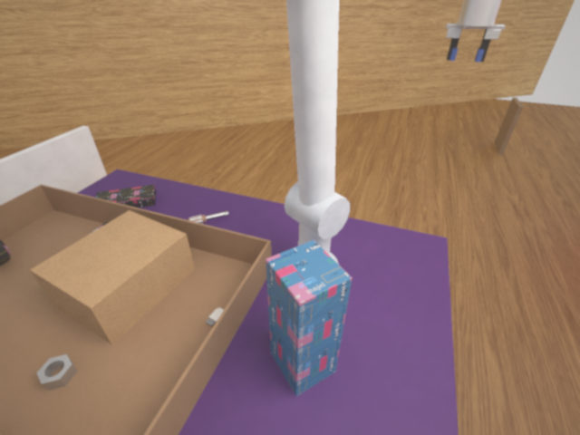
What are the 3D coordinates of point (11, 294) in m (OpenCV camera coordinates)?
(-0.514, 0.143, 0.583)

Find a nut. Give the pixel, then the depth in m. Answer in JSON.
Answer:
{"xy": [54, 367], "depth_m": 0.465}

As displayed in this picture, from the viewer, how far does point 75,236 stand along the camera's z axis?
0.717 metres

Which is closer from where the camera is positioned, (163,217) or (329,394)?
(329,394)

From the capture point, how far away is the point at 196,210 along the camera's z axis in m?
0.807

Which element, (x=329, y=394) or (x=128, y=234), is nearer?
(x=329, y=394)

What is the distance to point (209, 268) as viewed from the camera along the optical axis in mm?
639

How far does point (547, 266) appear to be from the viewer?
1657mm

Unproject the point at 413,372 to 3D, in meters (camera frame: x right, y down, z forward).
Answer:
(0.185, 0.231, 0.474)

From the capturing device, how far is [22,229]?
73.7 cm

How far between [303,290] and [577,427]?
52.86 inches

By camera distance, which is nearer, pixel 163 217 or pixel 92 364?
pixel 92 364

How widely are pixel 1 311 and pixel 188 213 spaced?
1.281ft

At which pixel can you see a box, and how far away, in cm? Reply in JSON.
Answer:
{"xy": [306, 313], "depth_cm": 34.0}

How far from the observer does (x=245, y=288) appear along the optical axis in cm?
52.3

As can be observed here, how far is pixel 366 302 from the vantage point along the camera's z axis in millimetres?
577

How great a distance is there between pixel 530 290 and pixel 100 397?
1.797m

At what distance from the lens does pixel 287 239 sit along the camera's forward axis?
28.23 inches

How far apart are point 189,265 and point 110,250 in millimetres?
141
